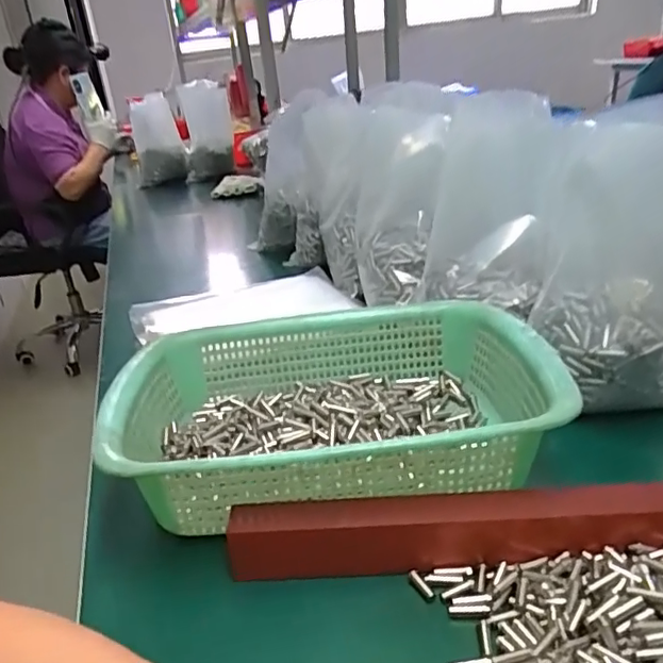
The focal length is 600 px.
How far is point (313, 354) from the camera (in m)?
0.402
